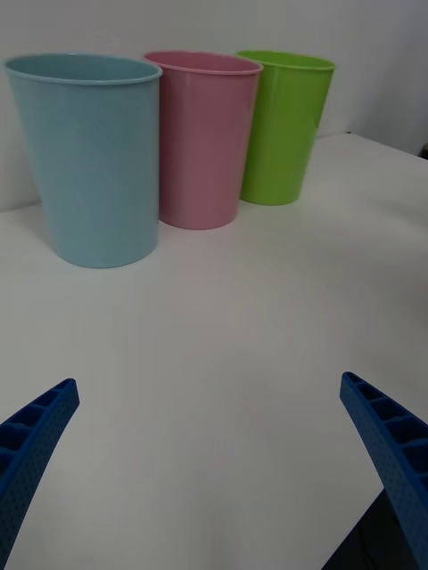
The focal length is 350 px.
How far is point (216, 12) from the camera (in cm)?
57.7
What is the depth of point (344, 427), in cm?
30.9
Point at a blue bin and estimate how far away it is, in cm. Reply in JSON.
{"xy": [93, 143], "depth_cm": 35.8}
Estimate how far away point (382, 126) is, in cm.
110.6
